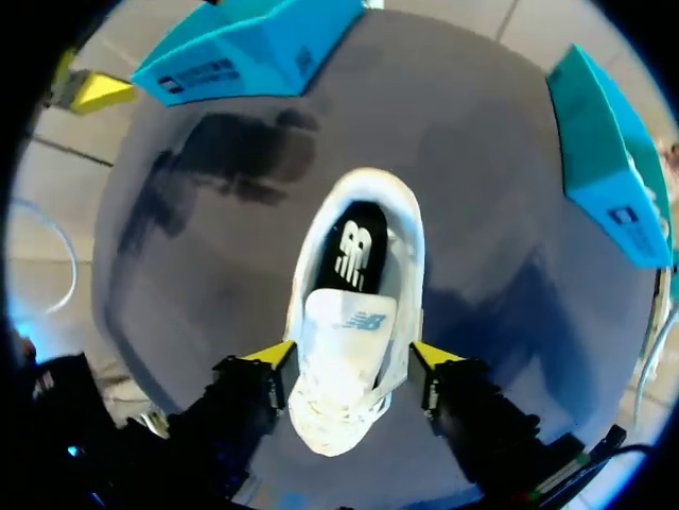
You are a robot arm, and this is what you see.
what depth is the point at (456, 109) at
[m] Digits only.
Answer:
0.225
Which one's nearer, the point at (492, 286) or the point at (323, 447)?
Answer:
point at (323, 447)
What's the range from the camera to the point at (279, 277)? [m] Digits only.
Answer:
0.241
